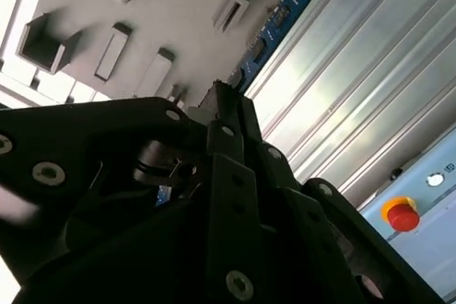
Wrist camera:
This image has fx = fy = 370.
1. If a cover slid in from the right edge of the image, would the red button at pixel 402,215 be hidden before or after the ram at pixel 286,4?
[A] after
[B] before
B
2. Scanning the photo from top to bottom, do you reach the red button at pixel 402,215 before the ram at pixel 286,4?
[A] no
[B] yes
A
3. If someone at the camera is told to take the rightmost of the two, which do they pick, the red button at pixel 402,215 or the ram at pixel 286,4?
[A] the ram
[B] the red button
B
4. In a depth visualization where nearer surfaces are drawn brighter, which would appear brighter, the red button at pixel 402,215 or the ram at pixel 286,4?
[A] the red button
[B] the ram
B
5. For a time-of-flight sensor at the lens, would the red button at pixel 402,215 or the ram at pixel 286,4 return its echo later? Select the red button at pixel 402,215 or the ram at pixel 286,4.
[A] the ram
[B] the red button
B
